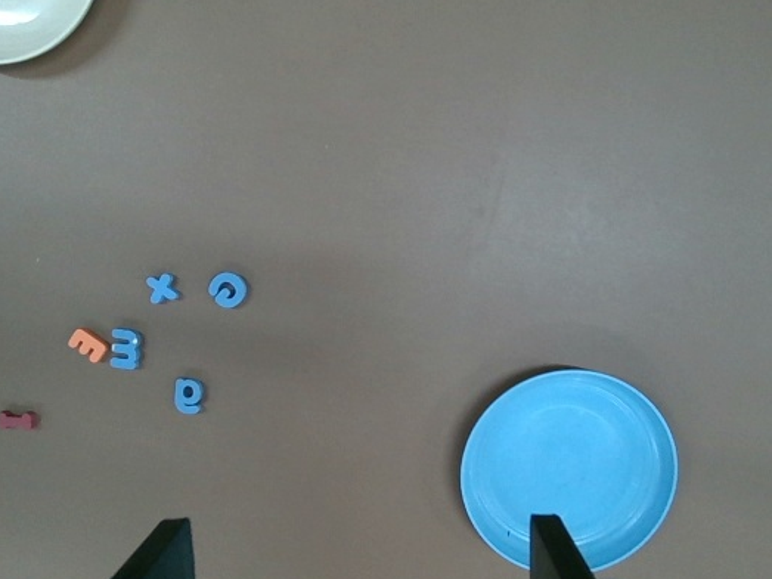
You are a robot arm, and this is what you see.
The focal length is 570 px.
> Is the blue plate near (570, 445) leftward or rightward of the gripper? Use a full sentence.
To reach the blue plate near (570, 445), the hand has to go right.
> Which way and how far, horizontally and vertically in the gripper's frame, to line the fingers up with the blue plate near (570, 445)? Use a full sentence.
To line the gripper up with the blue plate near (570, 445) in its own frame, it should move 17.5 centimetres to the right and 10.2 centimetres down.
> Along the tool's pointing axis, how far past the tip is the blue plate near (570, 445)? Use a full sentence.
In the pointing direction, the distance still to close between the jaws and the blue plate near (570, 445) is 36.0 centimetres.
